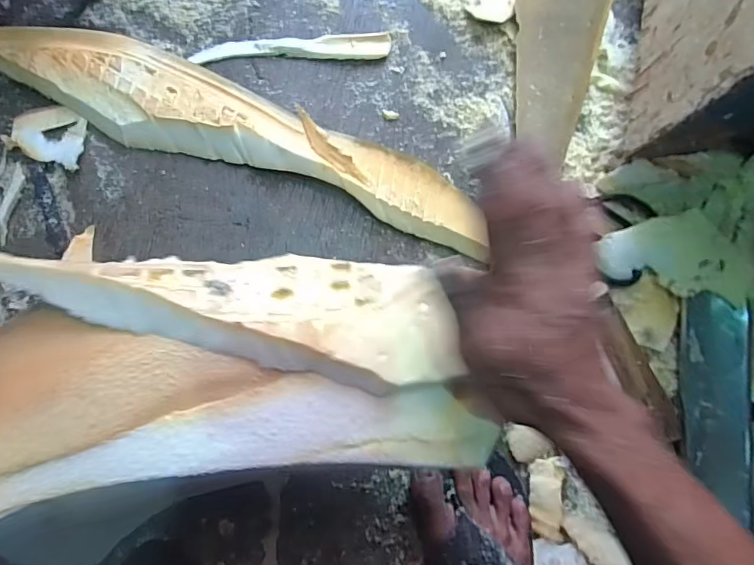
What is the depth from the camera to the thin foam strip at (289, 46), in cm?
65.6
